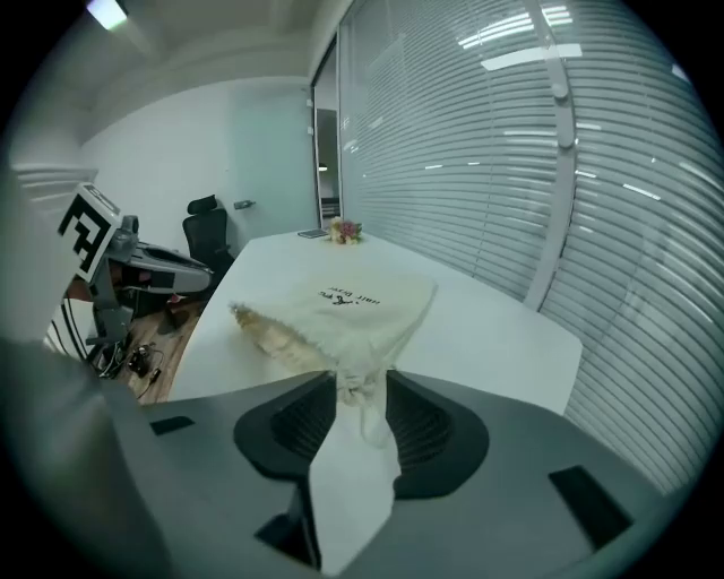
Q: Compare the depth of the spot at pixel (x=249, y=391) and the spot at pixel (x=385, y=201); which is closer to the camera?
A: The spot at pixel (x=249, y=391).
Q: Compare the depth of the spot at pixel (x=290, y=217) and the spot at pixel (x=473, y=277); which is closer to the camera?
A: The spot at pixel (x=473, y=277).
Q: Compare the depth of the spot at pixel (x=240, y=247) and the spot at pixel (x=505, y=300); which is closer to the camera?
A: The spot at pixel (x=505, y=300).
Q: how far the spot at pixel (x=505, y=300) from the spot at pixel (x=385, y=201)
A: 59 cm.
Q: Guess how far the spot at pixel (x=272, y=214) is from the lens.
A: 166 cm.
